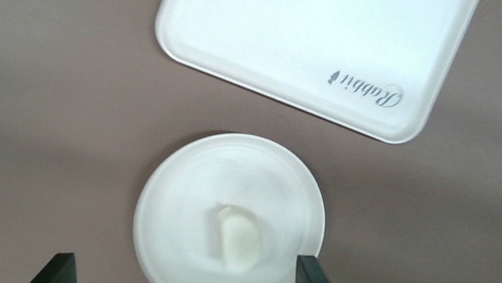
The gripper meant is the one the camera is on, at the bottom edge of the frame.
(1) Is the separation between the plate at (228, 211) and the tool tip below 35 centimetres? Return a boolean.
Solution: True
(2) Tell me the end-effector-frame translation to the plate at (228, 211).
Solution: Right 3.1 centimetres; down 3.7 centimetres; forward 22.8 centimetres
